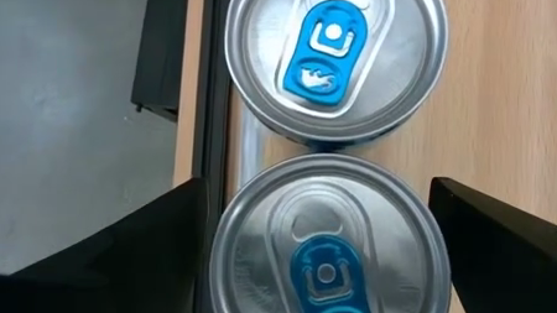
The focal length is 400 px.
Estimate the sideways and vertical offset of the can at [331, 272] from the gripper's line of sight.
-> 0.1 centimetres to the right, then 0.2 centimetres down
the depth at the can at [331, 272]?
a) 8.3 centimetres b) 5.9 centimetres c) 16.4 centimetres d) 11.7 centimetres
-> a) 8.3 centimetres
